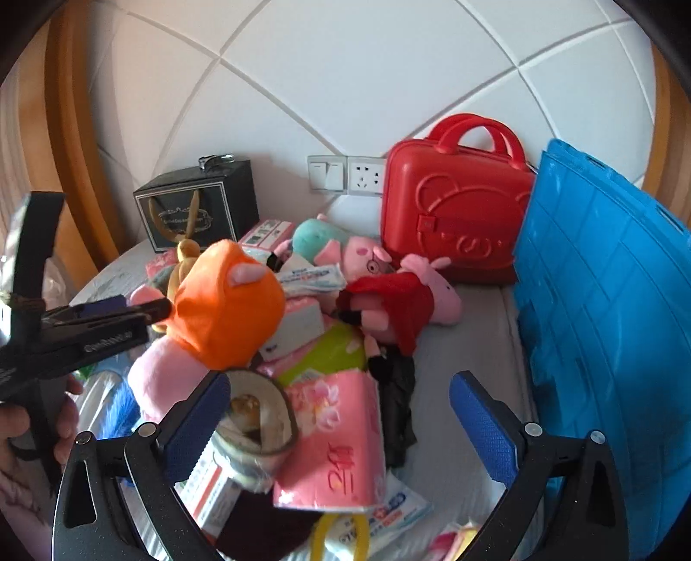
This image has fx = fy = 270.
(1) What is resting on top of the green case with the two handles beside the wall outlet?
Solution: The case with the handles beside the wall outlet is red, not green, and nothing appears to be resting on top of it.
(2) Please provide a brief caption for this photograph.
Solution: Gripper facing a cluttered tabletop
(3) Could you estimate how far the surface at [264, 474] is from the camera (cm)?
Solution: I'd estimate 15.2 cm.
(4) Estimate the distance from the camera to the surface at [325, 416]. (in cm)
Solution: That's 19.4 cm.
(5) What's the distance to the pink tissue pack at [341, 436] from the camera position (cm)?
Solution: That's 17.8 cm.
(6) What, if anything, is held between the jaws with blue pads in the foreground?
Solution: Nothing
(7) How far away from the viewer does the surface at [422, 103] sit (cm)?
Solution: About 38.2 cm.
